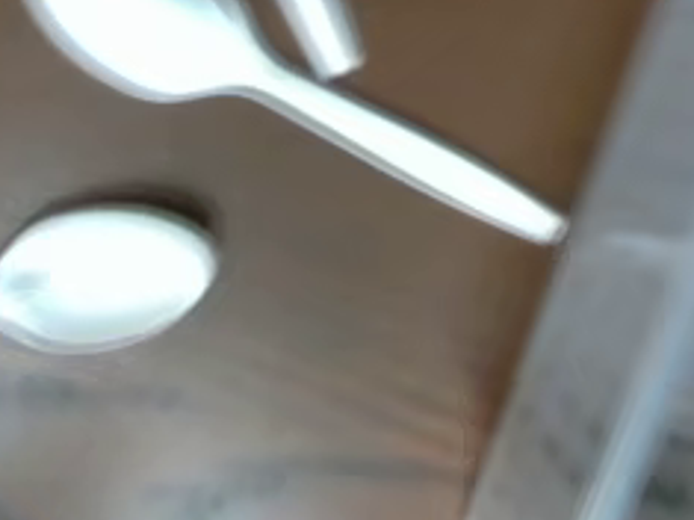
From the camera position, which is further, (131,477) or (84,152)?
(131,477)

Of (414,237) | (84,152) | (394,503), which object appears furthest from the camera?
(394,503)

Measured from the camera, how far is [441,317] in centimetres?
29.6

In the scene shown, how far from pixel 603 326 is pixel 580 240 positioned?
0.093 feet

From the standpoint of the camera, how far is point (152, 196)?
0.273m

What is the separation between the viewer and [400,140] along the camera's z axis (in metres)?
0.280

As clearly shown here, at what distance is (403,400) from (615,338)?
2.67 inches

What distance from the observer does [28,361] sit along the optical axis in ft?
0.916

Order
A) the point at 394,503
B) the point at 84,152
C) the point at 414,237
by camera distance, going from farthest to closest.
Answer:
the point at 394,503 → the point at 414,237 → the point at 84,152

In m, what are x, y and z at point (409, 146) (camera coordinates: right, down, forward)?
(0.018, -0.034, 0.281)

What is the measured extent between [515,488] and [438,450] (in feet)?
0.083

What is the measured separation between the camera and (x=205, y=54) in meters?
0.264

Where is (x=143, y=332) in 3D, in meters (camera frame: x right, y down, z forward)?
(-0.059, 0.021, 0.279)

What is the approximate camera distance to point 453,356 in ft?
0.984

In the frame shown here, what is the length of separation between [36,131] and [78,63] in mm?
23

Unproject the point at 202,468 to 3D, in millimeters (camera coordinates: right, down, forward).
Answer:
(-44, 62, 297)

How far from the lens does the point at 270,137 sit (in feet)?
0.898

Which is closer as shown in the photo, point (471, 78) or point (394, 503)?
point (471, 78)

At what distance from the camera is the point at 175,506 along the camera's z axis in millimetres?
298

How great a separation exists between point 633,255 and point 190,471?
0.149 meters

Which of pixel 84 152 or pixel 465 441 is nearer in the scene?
pixel 84 152

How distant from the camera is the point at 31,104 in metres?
0.261

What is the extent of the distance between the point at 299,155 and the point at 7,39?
8.8 centimetres
